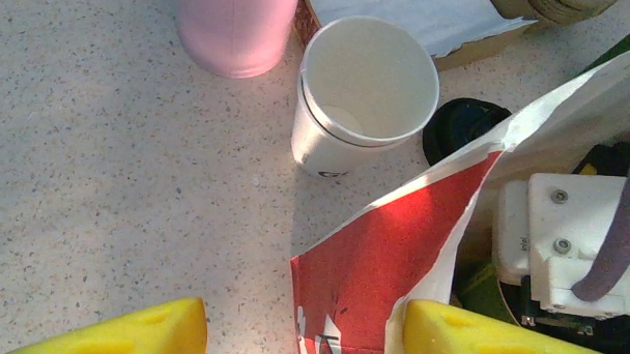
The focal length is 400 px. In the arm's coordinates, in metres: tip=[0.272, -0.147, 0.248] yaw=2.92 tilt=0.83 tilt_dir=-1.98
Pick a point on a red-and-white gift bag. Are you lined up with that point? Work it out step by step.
Red-and-white gift bag: pixel (447, 211)
Going straight down, the gripper lands at: (244, 315)
Offset right in the picture ≈ 0.031 m
Offset up in the picture ≈ 0.024 m
Picture right, in the arm's axes = (cos(yaw), sin(yaw)) = (cos(2.92), sin(2.92)) = (-0.976, 0.220)
Picture up, in the arm's axes = (-sin(yaw), cos(yaw)) = (-0.220, -0.976)
Move = offset right × picture right + offset up × picture up = 0.031 × (-0.976, 0.220) + 0.024 × (-0.220, -0.976) = (-0.036, -0.017) m
Goal = tip + move = (0.272, -0.147) + (-0.036, -0.017) = (0.236, -0.164) m
Length of the move = √((-0.036)² + (-0.017)²) = 0.040 m
Lined up (within 0.02 m)? 0.040 ≥ 0.02, so no
